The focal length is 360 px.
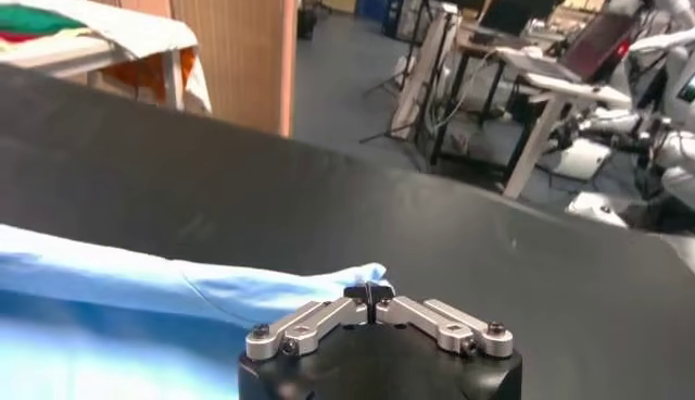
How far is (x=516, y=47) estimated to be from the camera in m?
2.075

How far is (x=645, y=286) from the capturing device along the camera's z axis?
1.402ft

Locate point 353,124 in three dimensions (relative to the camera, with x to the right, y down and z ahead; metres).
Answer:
(0.028, -0.619, 2.720)

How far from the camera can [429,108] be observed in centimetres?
224.1

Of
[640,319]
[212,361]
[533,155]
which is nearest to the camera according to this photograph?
[212,361]

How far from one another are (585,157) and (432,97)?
3.867 ft

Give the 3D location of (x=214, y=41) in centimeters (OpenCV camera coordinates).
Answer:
(-66.4, -80.4, 174.1)

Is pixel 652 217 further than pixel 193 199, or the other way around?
pixel 652 217

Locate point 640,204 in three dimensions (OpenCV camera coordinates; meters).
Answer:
(1.495, -0.006, 1.820)

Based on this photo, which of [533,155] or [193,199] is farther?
[533,155]

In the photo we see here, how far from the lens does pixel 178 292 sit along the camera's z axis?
0.813 feet

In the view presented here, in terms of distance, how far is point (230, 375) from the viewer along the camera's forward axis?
25.9 cm

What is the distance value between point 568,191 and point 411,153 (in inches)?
43.01

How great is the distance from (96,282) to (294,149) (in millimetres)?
348

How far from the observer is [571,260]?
17.48 inches

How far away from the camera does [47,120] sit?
510mm

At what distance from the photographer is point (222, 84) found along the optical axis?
6.123ft

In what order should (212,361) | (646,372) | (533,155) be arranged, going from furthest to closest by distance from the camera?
1. (533,155)
2. (646,372)
3. (212,361)

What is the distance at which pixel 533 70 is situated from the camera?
138.1 cm

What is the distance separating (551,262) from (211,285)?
389mm

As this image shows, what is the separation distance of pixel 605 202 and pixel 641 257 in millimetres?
1557

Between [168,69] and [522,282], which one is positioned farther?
[168,69]

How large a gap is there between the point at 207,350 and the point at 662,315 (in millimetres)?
472
